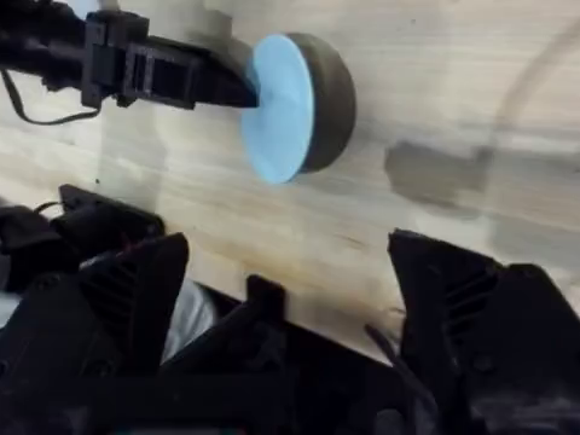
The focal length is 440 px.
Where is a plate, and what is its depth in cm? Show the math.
Position in the image: (278, 110)
Edges: (278, 34), (278, 183)
Apparent size = 183 − 34 = 149 px
Real size ≈ 11.2 cm
Distance from the camera = focal length × real size ÷ apparent size = 440 × 11.2 ÷ 149 = 33.1 cm
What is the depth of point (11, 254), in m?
0.434
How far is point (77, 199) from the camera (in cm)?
59.6
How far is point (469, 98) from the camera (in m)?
0.291
